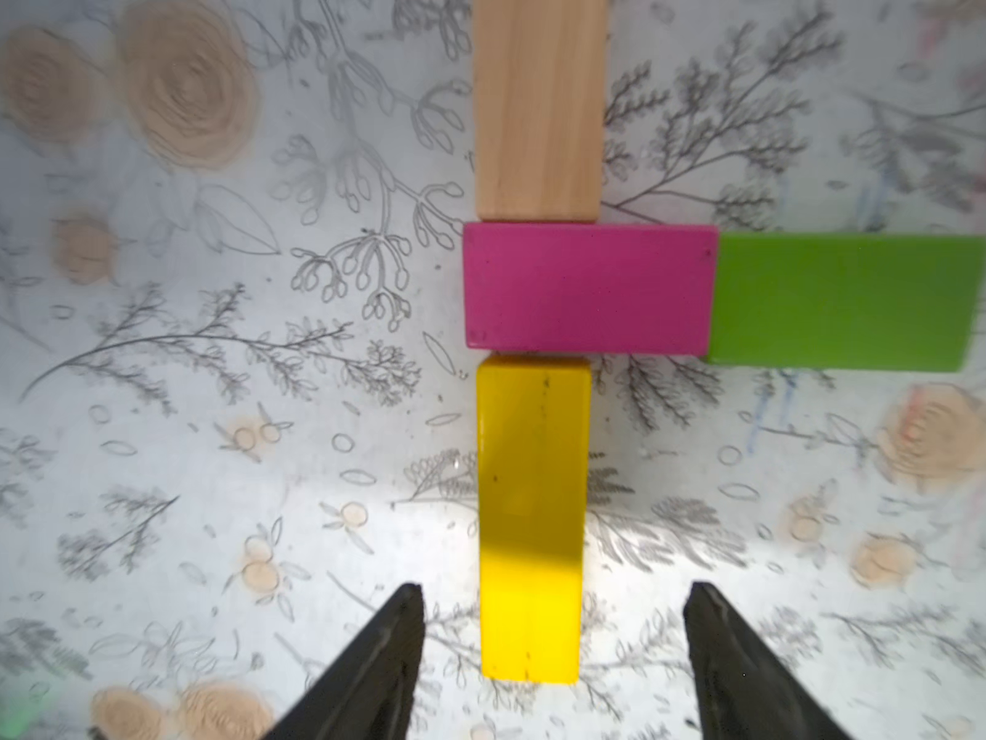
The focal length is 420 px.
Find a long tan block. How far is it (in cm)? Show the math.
Location: (538, 108)
Endpoints: (474, 111), (604, 111)
Size in pixels = 604 − 474 = 130 px
Actual size ≈ 2.9 cm
Depth = focal length × actual size ÷ size in pixels = 420 × 2.9 ÷ 130 = 9.4 cm
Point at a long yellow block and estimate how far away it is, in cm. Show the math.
Location: (532, 512)
Endpoints: (521, 681), (534, 357)
Size in pixels = √((534 − 521)² + (681 − 357)²) = 324 px
Actual size ≈ 9.2 cm
Depth = focal length × actual size ÷ size in pixels = 420 × 9.2 ÷ 324 = 11.9 cm
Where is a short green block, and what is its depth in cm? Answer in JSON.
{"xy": [846, 300], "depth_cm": 9.7}
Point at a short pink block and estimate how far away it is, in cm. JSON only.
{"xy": [587, 288], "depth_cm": 9.9}
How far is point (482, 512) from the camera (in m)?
0.11
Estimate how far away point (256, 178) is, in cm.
11.4
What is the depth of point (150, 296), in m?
0.12
